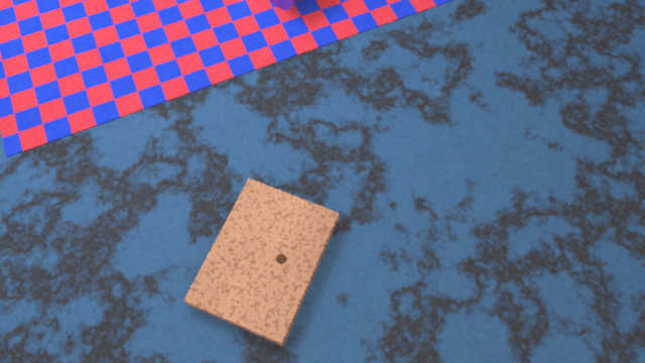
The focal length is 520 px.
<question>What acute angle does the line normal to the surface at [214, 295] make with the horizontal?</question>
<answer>about 90 deg</answer>
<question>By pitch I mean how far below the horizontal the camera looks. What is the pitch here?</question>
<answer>about 65 deg</answer>
